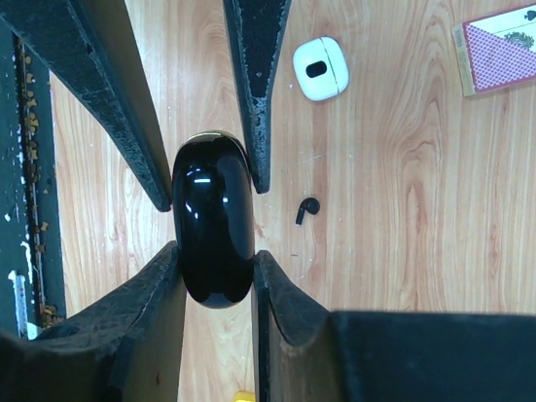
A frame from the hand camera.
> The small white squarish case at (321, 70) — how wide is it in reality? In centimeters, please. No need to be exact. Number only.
4
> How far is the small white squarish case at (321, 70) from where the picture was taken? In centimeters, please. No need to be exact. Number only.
38
